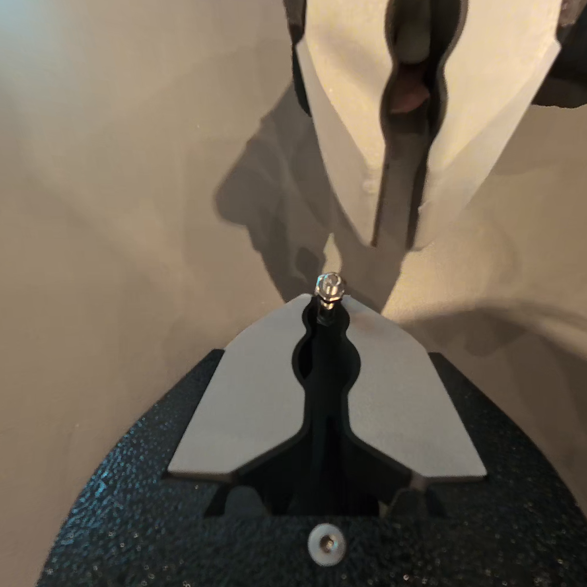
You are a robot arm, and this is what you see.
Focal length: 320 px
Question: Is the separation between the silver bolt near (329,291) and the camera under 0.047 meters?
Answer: no

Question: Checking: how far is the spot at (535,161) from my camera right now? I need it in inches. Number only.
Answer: 6.7

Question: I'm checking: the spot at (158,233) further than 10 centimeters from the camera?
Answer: yes

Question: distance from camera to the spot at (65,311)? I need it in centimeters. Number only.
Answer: 15.2

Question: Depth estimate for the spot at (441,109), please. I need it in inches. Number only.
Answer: 3.2

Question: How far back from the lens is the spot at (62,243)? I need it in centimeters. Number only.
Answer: 16.4

